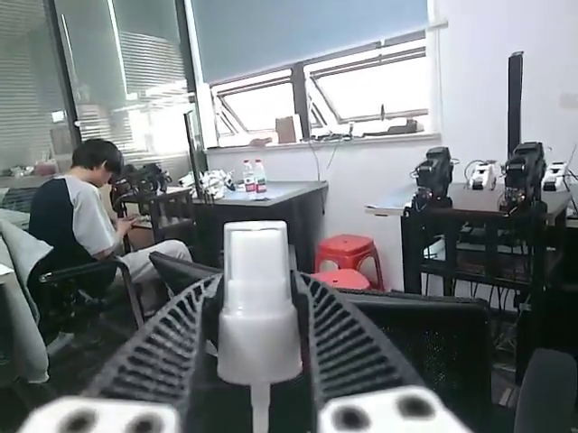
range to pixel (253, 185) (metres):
2.49
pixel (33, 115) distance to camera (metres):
2.66
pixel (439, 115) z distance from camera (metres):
2.08
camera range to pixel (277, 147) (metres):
2.74
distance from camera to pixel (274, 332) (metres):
0.12
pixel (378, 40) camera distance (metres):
2.18
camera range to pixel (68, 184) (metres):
1.74
